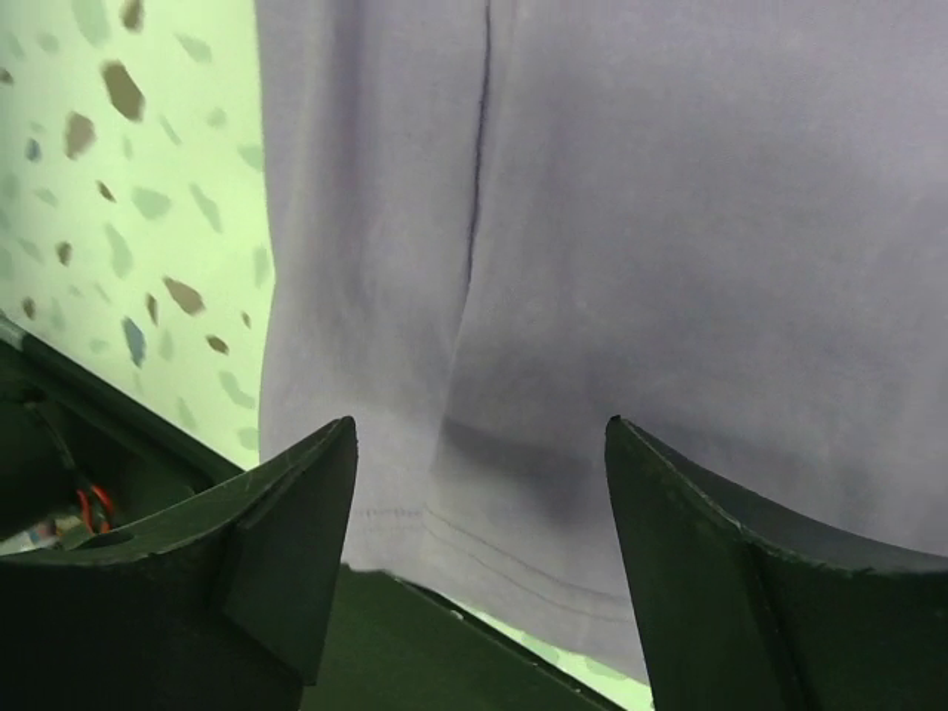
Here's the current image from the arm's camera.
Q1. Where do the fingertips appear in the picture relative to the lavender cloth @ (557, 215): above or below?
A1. The fingertips appear below the lavender cloth @ (557, 215) in the picture.

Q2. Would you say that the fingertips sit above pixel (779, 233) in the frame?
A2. No.

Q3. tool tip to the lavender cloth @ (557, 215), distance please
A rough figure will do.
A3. It's 6 cm.

